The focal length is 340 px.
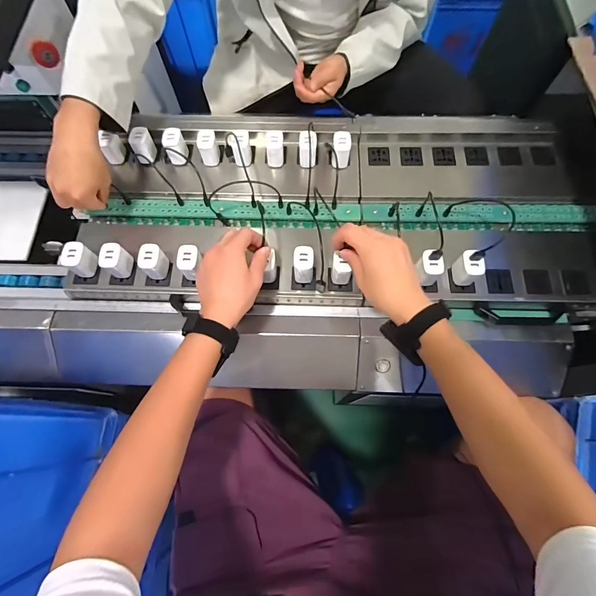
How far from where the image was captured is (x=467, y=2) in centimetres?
126.2

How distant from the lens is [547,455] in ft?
1.122

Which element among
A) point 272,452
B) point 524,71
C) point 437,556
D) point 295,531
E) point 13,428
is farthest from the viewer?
point 524,71

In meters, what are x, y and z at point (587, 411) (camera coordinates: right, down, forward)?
(0.469, 0.183, 0.554)

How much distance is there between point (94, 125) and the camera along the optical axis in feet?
1.627

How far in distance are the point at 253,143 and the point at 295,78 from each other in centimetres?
14.1

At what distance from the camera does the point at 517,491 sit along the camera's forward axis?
354mm

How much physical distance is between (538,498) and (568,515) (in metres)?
0.025

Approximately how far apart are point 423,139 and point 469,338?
14.80 inches

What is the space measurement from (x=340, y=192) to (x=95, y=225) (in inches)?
17.41

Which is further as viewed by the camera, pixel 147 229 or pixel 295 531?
pixel 147 229

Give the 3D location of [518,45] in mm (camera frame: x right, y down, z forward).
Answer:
(458, -525, 711)

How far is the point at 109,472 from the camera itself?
1.075ft

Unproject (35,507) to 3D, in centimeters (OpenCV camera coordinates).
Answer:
(-32.6, 26.0, 42.5)

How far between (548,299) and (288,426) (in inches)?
33.85

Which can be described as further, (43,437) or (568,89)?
(568,89)

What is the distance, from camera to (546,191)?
2.022 feet

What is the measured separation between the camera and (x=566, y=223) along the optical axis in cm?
59.1

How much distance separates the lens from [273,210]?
1.996 ft

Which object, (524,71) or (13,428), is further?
(524,71)

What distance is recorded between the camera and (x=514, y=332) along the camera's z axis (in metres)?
0.550

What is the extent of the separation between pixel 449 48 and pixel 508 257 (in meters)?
1.308

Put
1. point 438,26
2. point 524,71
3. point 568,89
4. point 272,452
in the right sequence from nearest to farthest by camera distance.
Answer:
1. point 272,452
2. point 568,89
3. point 524,71
4. point 438,26
